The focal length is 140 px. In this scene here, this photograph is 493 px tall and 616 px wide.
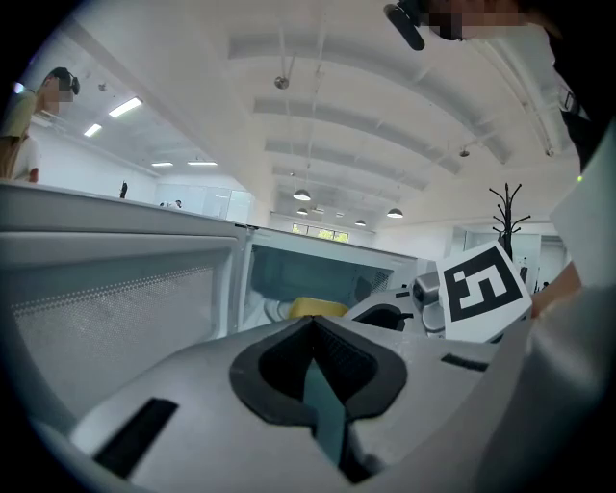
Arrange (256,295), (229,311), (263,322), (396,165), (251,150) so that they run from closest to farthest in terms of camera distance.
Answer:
1. (229,311)
2. (263,322)
3. (256,295)
4. (251,150)
5. (396,165)

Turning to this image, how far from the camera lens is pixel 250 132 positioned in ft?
9.499

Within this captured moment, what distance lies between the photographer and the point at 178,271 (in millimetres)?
122

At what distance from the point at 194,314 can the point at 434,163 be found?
207.39 inches

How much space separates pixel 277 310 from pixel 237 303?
0.147 metres

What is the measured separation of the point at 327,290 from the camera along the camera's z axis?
525mm

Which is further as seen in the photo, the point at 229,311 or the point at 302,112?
the point at 302,112

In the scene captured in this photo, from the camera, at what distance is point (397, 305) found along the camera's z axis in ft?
0.463

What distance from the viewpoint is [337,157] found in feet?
13.076

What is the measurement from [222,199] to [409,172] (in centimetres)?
649.7

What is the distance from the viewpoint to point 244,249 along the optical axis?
24.6 cm

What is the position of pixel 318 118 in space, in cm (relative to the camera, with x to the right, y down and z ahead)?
(19.1, -283.2, 265.2)

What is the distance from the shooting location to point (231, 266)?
211 mm

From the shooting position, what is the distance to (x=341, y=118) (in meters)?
2.643

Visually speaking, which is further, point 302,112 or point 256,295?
point 302,112

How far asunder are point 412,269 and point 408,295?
0.468 feet

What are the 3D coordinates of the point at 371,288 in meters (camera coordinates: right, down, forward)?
(0.156, 0.111, 0.345)

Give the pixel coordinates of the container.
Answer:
(316,308)
